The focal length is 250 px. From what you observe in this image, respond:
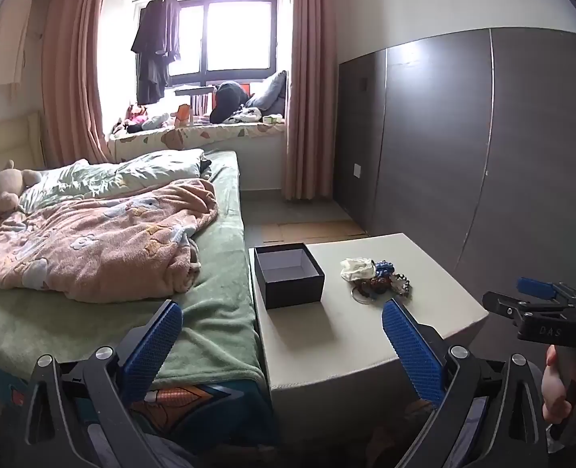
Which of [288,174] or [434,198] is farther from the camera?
[288,174]

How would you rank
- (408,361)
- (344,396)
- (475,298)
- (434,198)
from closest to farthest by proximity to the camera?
(408,361), (344,396), (475,298), (434,198)

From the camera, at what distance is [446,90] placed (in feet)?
2.463

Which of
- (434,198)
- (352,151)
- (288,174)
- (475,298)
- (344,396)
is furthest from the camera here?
(288,174)

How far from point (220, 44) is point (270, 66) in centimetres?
66.9

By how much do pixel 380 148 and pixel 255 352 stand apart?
4.505 ft

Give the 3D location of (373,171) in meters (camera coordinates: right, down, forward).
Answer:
(0.549, -0.394, 1.477)

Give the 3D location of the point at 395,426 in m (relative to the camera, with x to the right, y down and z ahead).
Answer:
(0.327, 0.576, 0.521)

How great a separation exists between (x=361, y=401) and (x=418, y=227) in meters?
0.944

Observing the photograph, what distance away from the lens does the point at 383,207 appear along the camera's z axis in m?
1.401

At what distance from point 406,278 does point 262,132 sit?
171.3 centimetres

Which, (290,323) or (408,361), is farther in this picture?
(290,323)

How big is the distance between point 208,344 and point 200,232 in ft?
1.318

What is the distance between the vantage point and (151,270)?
415 mm

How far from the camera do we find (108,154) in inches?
63.66

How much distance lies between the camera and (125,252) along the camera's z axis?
415mm

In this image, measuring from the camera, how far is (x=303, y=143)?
5.995 ft

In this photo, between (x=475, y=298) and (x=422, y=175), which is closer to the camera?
(x=475, y=298)

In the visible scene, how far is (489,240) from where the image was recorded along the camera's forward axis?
0.669 metres

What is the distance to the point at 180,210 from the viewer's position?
0.678m

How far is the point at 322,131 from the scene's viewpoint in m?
1.844

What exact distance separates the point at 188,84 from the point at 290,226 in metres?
2.152

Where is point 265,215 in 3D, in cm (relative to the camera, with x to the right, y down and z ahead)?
(-16.6, -14.1, 186.0)
